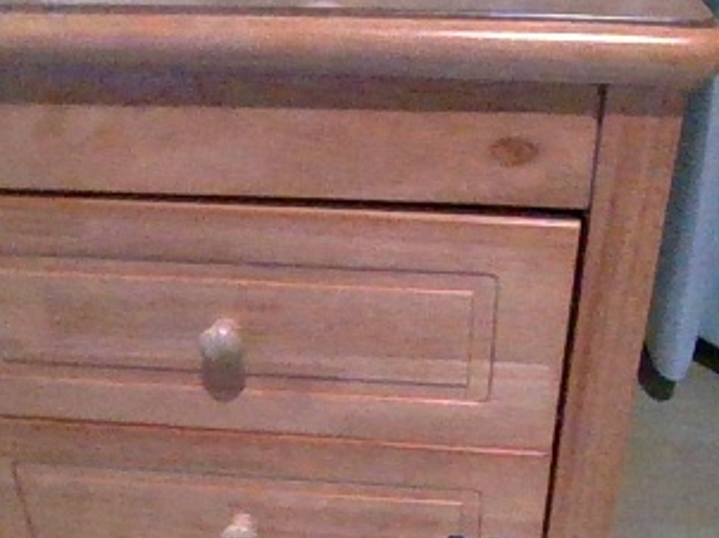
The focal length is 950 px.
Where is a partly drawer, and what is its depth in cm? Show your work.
Position in the image: (129, 134)
Edge pixels: (218, 194), (221, 80)
Size in the image = sqrt((221 - 218)^2 + (194 - 80)^2) = 114 px
True size: about 5.8 cm
Depth = focal length * true size / size in the image = 950 * 5.8 / 114 = 48.3 cm
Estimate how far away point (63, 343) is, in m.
0.554
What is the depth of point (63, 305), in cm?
53.9
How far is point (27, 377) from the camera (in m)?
0.570
